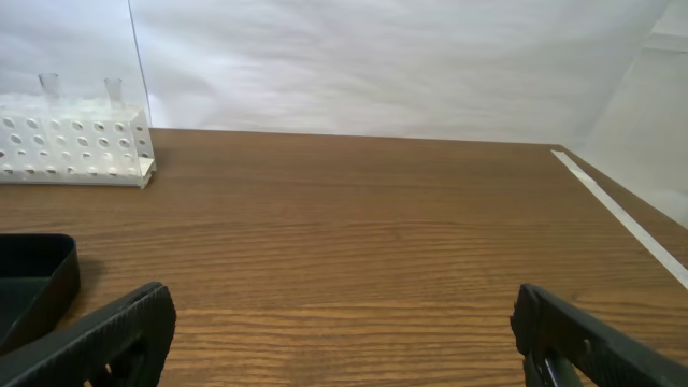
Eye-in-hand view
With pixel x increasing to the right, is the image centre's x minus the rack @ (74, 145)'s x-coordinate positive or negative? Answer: positive
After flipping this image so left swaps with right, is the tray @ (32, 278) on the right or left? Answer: right
